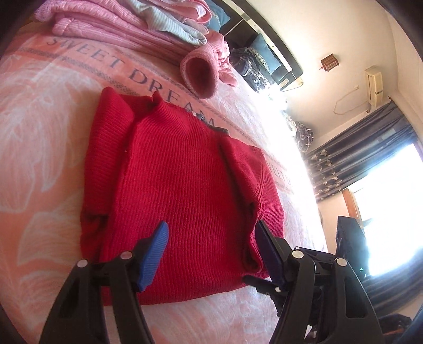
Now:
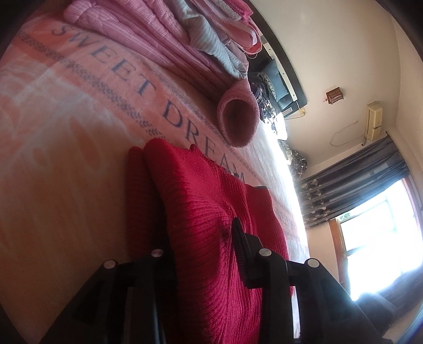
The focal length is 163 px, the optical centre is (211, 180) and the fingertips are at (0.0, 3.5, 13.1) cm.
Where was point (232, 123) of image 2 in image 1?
[200, 81]
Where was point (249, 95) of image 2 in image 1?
[202, 53]
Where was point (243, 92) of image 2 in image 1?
[198, 51]
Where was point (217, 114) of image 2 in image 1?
[181, 74]
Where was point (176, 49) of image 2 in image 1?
[140, 35]
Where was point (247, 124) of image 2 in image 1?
[208, 77]
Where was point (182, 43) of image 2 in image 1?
[142, 29]
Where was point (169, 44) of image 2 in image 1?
[132, 32]
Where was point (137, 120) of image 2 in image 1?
[108, 80]
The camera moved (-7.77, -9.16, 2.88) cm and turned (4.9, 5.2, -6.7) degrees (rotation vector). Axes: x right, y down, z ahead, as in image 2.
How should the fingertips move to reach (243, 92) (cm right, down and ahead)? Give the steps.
Match in image 1: (198, 51)
Lens distortion: too large to triangulate
Depth by eye ≈ 24.6 cm
Right of the camera ≈ 5.6 cm
Down from the camera ≈ -15.1 cm
Offset = (right, down, depth) - fingertips = (5.6, -15.1, 24.6) - (0.0, 3.5, 13.1) = (5.6, -18.6, 11.5) cm
Would closing now pinch that exact spot? no
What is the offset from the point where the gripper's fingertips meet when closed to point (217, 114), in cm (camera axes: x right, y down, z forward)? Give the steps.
Match in image 1: (181, 74)
Lens distortion: too large to triangulate
Depth by eye ≈ 27.9 cm
Right of the camera ≈ 1.2 cm
Down from the camera ≈ -11.8 cm
Offset = (right, down, depth) - fingertips = (1.2, -11.8, 27.9) - (0.0, 3.5, 13.1) = (1.2, -15.3, 14.8) cm
Would closing now pinch that exact spot? no
